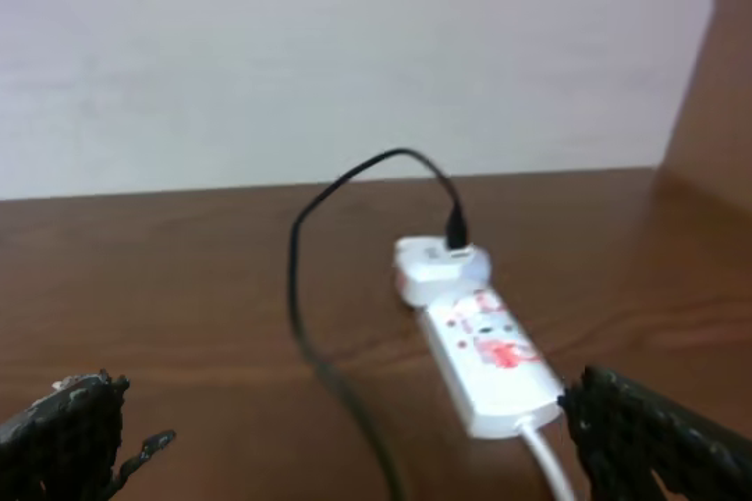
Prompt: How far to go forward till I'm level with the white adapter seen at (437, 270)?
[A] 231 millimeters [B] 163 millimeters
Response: A

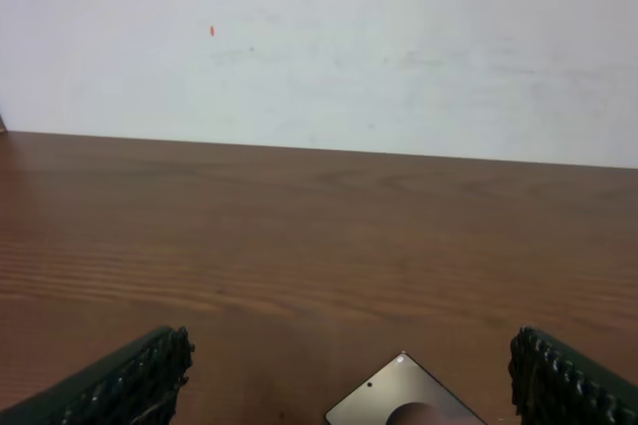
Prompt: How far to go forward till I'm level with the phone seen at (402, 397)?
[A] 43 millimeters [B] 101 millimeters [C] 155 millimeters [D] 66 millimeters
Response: B

